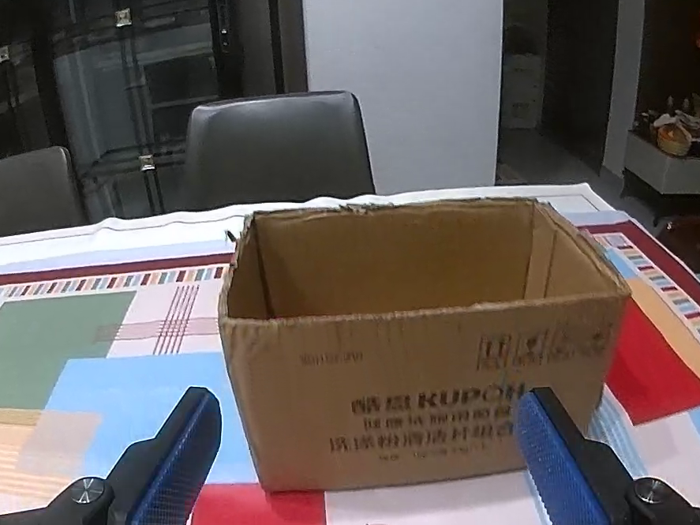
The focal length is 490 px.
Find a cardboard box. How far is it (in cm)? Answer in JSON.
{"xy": [384, 341], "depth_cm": 24.1}
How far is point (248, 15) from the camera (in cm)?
128.2
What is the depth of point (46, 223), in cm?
75.7
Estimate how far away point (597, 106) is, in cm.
262.2
